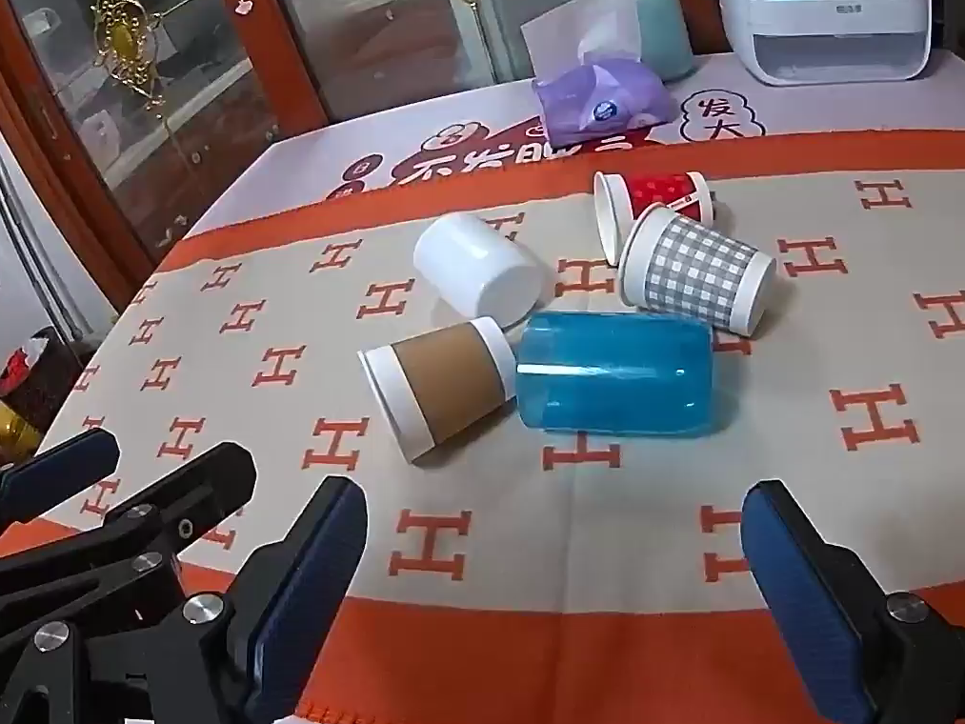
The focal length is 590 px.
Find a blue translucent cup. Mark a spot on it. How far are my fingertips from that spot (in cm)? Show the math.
Where the fingertips would meet: pixel (558, 503), depth ≈ 12.9 cm
Blue translucent cup: pixel (614, 385), depth ≈ 31.3 cm
Forward = object depth - fingertip depth = 31.3 - 12.9 = 18.4 cm
Right of the fingertips ≈ 3.2 cm
Down from the fingertips ≈ -1.3 cm
Distance = sqrt(forward^2 + right^2 + down^2) = sqrt(18.4^2 + 3.2^2 + (-1.3)^2) = 18.7 cm
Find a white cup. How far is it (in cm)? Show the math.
Location: (478, 264)
Opposite edges: (454, 309), (508, 238)
Size in the image = sqrt((508 - 454)^2 + (309 - 238)^2) = 89 px
Real size ≈ 6.5 cm
Distance from the camera = focal length * real size / size in the image = 590 * 6.5 / 89 = 43.1 cm
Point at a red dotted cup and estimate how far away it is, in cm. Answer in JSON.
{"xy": [650, 195], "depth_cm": 41.3}
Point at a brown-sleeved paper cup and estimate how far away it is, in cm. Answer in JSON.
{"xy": [443, 383], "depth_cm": 33.6}
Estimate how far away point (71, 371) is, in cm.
119.5
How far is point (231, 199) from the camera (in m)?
0.79
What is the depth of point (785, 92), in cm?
62.6
